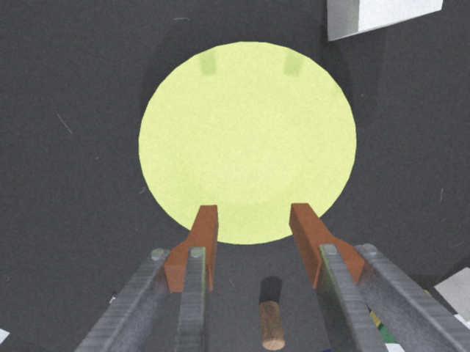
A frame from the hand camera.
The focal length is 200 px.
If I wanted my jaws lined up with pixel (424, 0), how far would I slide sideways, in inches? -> Right 3.2 inches
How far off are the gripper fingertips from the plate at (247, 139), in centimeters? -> 7.2 centimeters
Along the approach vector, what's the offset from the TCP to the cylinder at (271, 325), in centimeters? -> 4.6 centimeters
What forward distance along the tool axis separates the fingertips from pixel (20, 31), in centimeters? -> 7.2 centimeters
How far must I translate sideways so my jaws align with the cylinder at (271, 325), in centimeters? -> Right 3.4 centimeters
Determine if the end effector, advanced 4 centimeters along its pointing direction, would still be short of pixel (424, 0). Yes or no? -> No
